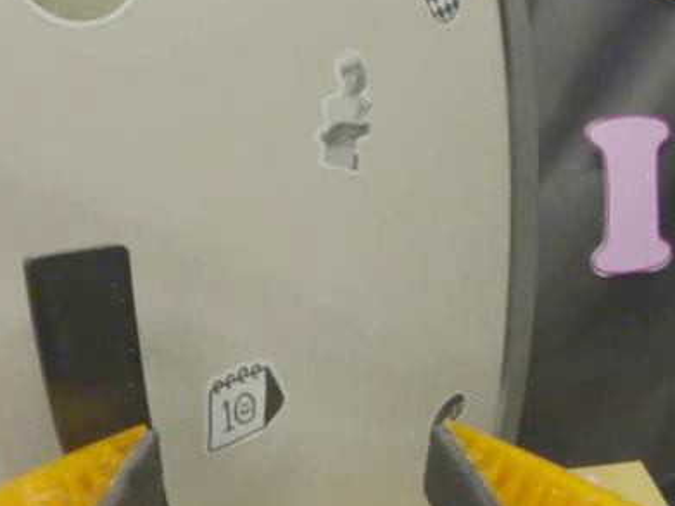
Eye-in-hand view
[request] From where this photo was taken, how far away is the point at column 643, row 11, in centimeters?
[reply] 99.0
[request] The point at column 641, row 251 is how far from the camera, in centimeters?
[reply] 107.2
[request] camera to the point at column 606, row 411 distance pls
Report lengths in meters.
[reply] 1.133
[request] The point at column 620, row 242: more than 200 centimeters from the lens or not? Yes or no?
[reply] no
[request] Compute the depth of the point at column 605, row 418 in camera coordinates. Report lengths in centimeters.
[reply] 113.7
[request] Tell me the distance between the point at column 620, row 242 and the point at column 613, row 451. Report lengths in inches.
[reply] 22.0
